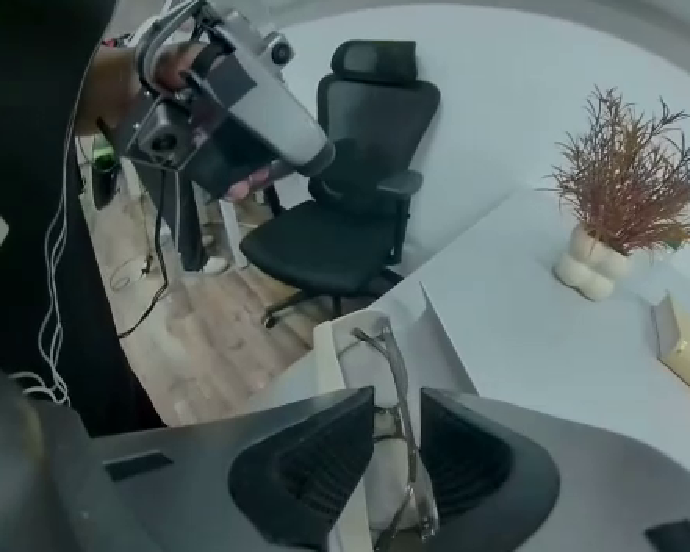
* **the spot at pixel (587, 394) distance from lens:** 13.2 cm.
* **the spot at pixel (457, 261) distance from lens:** 28.2 cm.
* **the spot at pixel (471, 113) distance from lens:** 65.9 cm.
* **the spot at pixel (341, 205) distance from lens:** 108.2 cm.
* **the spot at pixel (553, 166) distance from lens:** 54.0 cm.
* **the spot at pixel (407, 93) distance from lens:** 72.8 cm.
